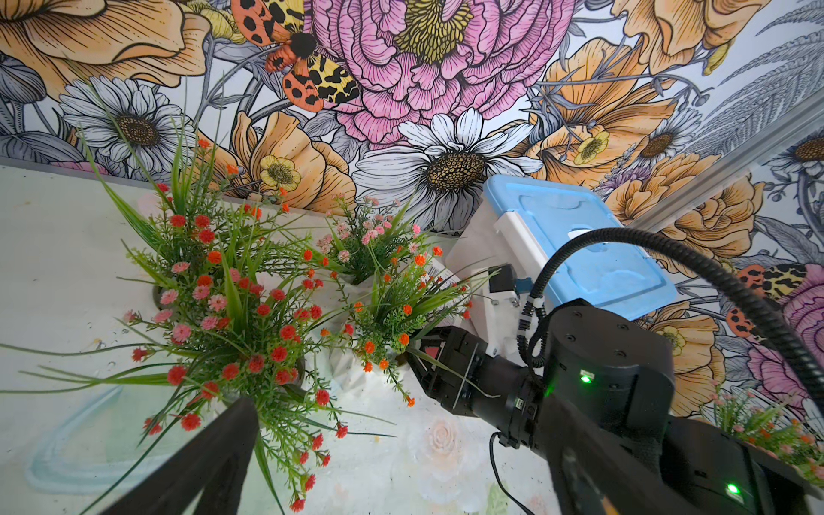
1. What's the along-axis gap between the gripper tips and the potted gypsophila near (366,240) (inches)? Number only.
7.1
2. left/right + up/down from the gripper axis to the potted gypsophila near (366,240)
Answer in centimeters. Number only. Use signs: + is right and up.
-3.4, -2.6
